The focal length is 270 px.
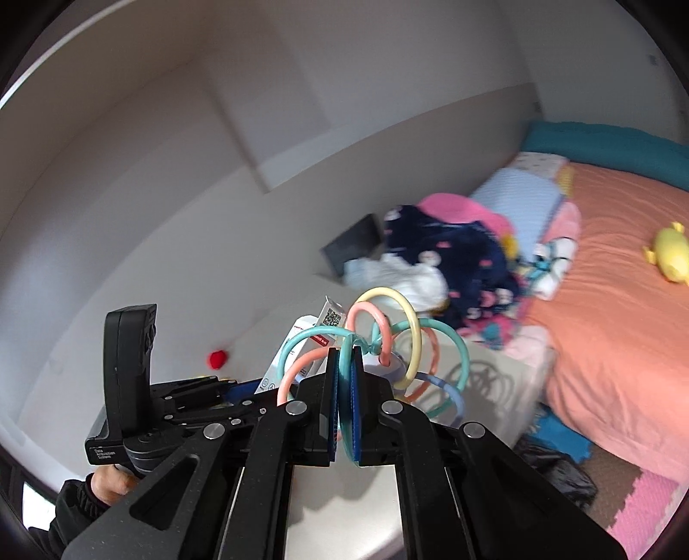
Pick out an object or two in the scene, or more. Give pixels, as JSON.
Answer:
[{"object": "bed", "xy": [624, 301]}, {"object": "colourful ring-ball toy", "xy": [387, 344]}]

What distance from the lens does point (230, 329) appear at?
1.738ft

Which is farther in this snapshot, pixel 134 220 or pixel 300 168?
pixel 300 168

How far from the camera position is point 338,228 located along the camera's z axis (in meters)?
0.620

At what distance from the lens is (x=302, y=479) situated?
0.250 m

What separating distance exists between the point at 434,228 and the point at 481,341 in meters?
0.263

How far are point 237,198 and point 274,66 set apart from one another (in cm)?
32.1

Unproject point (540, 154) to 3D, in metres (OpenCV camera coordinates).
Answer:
(1.067, -0.741, 1.008)

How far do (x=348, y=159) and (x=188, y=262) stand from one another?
16.83 inches

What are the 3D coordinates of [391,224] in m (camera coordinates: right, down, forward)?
(0.112, -0.156, 0.615)

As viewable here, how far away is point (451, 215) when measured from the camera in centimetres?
54.2

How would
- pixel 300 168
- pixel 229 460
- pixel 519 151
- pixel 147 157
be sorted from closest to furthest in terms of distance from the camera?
pixel 229 460
pixel 147 157
pixel 300 168
pixel 519 151

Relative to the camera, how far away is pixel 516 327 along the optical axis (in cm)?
52.1

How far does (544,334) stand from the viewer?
49.5 centimetres

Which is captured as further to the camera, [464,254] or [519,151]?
[519,151]

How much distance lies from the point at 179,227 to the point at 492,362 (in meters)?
0.541

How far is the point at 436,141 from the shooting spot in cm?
74.2

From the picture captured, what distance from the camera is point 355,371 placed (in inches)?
4.09
